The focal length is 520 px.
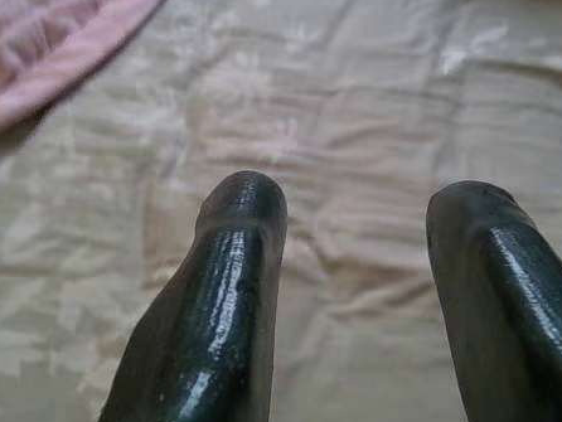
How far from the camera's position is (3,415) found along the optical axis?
337 millimetres

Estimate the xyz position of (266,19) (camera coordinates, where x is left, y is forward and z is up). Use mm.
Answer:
(20, 621, 240)

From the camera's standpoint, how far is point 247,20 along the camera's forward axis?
617mm

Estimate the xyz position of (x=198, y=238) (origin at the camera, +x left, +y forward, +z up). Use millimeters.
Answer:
(13, 81, -4)

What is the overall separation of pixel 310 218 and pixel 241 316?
1.251 ft

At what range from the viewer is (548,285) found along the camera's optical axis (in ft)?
0.204

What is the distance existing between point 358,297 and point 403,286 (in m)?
0.039

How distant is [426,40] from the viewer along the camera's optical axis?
612 millimetres

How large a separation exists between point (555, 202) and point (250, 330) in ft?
1.595

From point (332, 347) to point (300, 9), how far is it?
44.7 cm

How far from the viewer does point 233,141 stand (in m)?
0.494

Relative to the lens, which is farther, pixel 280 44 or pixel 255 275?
pixel 280 44

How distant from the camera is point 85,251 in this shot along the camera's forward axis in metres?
0.410

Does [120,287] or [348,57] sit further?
[348,57]

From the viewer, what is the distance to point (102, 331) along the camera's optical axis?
1.220 feet

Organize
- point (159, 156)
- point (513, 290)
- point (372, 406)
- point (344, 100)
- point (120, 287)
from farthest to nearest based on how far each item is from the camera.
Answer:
point (344, 100) > point (159, 156) > point (120, 287) > point (372, 406) > point (513, 290)

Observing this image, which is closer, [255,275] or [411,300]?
[255,275]

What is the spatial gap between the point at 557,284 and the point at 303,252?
1.183 ft

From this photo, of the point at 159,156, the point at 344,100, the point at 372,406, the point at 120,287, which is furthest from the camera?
the point at 344,100

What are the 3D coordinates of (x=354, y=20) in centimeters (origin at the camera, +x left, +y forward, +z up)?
(-9.3, 63.0, 24.5)

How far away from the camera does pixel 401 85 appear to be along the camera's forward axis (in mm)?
560

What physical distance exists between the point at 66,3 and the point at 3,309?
35.8 centimetres

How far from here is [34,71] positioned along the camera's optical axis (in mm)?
510
